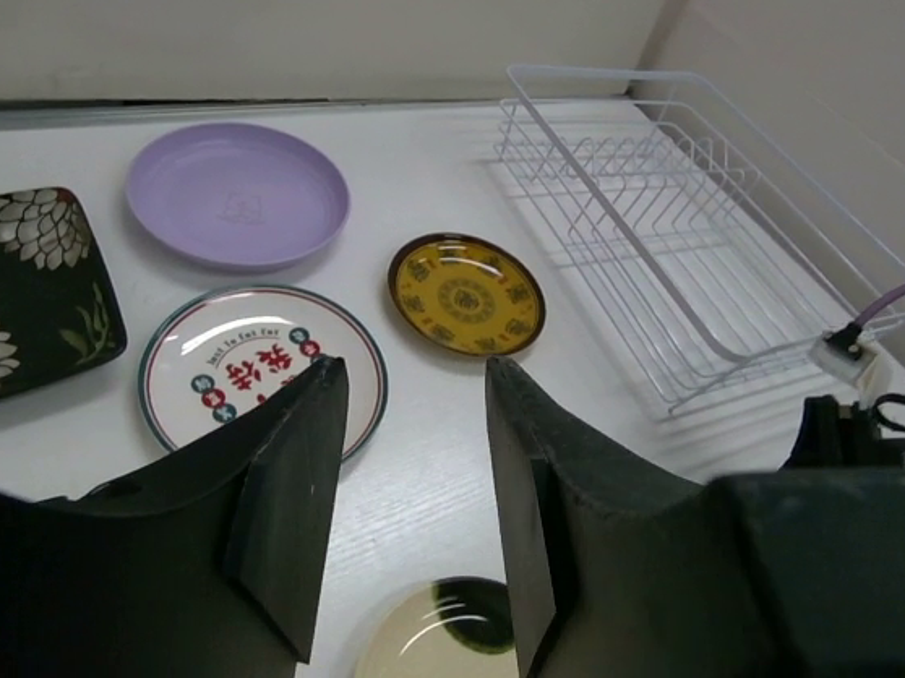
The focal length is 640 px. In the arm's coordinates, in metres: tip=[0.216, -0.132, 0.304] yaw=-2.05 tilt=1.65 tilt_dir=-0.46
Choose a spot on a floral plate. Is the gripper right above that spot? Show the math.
Floral plate: at (17, 312)
Where the gripper would land: (297, 675)
Offset right in the picture ≈ -0.235 m
Offset up in the picture ≈ 0.217 m
Picture right, in the arm's axes = (cos(yaw), sin(yaw)) = (cos(-2.05), sin(-2.05)) = (-0.461, -0.887)
Picture up, in the arm's axes = (-sin(yaw), cos(yaw)) = (0.887, -0.461)
Move = offset right × picture right + offset up × picture up = -0.235 × (-0.461, -0.887) + 0.217 × (0.887, -0.461) = (0.301, 0.108) m
New position = tip + move = (0.216, -0.132) + (0.301, 0.108) = (0.517, -0.024) m
Length of the move = √(0.301² + 0.108²) = 0.320 m
Lined up (within 0.02 m)? 0.320 ≥ 0.02, so no
